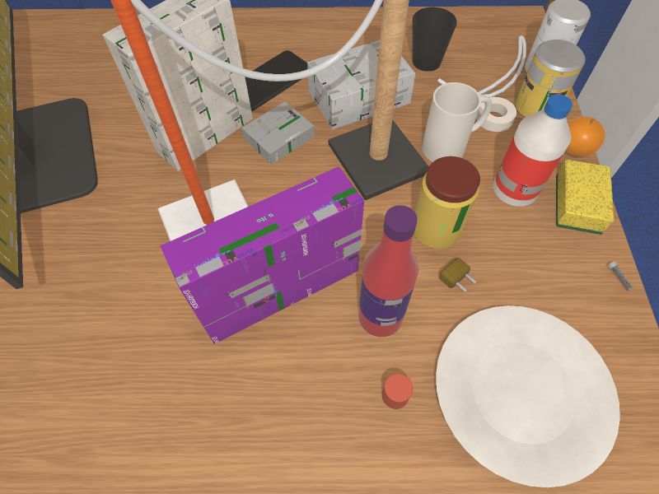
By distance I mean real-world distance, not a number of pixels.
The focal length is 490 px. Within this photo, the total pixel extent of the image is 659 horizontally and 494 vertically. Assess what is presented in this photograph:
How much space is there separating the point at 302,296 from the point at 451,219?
22.1cm

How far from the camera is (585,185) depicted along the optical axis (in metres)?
0.711

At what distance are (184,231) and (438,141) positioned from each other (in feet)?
1.315

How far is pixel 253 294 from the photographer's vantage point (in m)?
0.580

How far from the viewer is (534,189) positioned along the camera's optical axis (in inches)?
27.78

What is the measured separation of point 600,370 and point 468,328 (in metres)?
0.162

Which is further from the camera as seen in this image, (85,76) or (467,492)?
(85,76)

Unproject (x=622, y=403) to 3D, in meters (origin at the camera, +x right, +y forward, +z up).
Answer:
(0.353, 0.592, -0.188)

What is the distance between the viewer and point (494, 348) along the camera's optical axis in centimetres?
62.3

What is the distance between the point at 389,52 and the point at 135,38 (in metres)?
0.296

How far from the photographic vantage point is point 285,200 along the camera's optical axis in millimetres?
542

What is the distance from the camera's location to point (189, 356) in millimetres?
625

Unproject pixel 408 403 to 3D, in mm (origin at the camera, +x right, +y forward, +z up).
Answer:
(96, 594, -189)

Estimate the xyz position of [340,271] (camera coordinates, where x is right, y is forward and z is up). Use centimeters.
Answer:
(1.5, 65.6, -3.2)

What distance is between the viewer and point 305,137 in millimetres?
797

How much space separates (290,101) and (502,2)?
85.03 inches

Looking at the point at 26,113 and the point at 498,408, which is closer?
the point at 498,408

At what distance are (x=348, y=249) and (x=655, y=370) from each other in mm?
411

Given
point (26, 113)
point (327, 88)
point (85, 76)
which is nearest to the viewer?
point (327, 88)

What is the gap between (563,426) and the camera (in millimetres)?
575

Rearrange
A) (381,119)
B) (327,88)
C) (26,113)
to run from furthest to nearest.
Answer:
1. (26,113)
2. (327,88)
3. (381,119)

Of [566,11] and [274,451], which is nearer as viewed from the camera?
[274,451]

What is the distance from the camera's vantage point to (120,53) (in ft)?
1.999
